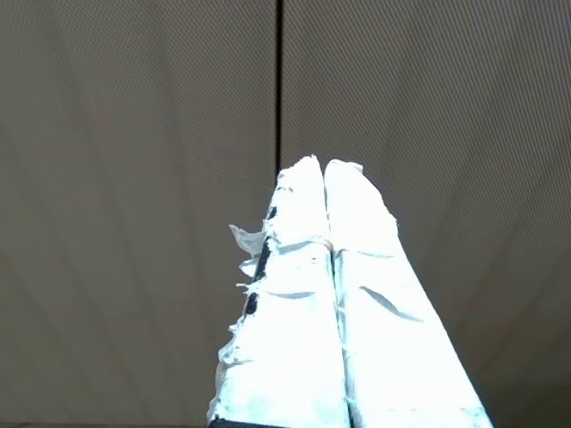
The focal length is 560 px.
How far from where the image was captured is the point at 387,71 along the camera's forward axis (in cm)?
26.1

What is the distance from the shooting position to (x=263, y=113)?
281 mm

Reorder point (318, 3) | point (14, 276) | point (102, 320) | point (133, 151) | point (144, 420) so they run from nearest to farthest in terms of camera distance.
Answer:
1. point (318, 3)
2. point (133, 151)
3. point (14, 276)
4. point (102, 320)
5. point (144, 420)

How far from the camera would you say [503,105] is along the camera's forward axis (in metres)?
0.277

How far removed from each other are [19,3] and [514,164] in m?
0.257

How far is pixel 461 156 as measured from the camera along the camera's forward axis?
11.99 inches

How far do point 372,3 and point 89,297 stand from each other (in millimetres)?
312

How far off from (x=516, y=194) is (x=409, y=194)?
6.2 centimetres

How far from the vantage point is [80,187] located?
328mm

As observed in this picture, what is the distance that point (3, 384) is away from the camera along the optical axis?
23.00 inches

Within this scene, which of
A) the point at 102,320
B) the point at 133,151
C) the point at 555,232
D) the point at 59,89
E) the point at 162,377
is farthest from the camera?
the point at 162,377

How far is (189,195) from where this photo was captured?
1.092 feet

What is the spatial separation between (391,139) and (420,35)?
0.063 m

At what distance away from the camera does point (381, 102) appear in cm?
27.6

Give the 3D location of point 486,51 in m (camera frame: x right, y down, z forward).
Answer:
(0.090, -0.072, 0.252)

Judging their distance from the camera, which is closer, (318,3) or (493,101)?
(318,3)

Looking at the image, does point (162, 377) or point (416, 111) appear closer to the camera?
point (416, 111)

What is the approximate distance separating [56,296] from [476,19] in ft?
1.154

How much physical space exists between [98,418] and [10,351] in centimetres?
18.9

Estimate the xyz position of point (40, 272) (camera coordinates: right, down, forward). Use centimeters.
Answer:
(-17.6, 4.2, 40.3)

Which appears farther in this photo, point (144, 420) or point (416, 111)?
point (144, 420)

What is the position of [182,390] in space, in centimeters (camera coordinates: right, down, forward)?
(-10.7, 18.4, 58.5)

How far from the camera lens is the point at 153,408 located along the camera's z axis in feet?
2.069
